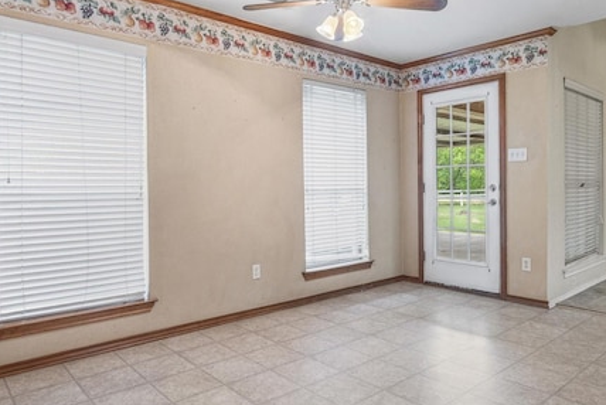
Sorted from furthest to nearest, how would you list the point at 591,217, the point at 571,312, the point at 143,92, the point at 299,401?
the point at 591,217 → the point at 571,312 → the point at 143,92 → the point at 299,401

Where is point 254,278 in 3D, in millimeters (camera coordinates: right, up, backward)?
(-409, -624, -3810)

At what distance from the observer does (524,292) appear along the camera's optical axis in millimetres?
4155

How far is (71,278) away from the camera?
2852 mm

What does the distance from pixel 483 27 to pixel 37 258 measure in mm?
3788

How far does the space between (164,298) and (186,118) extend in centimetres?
132

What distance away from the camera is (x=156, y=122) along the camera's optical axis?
3179 millimetres

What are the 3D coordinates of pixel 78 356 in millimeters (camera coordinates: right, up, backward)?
(-1408, -958, -2875)

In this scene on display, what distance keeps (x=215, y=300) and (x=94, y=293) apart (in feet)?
3.04

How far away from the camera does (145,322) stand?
10.4 ft

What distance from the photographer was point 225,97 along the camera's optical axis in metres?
3.56

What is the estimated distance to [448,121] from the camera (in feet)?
15.5

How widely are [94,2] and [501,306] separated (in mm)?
4019

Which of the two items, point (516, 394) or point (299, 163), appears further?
point (299, 163)

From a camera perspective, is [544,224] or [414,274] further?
[414,274]

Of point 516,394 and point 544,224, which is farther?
point 544,224

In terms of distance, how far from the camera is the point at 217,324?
356 cm

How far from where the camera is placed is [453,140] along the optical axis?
4652mm

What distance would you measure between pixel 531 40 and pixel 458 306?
2442mm

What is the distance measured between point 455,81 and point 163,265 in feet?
11.0

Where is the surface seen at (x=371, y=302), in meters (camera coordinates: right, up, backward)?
(0.63, -0.91, -4.26)

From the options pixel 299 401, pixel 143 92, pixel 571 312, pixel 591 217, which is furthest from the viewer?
pixel 591 217

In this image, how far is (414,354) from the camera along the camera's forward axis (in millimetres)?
2998
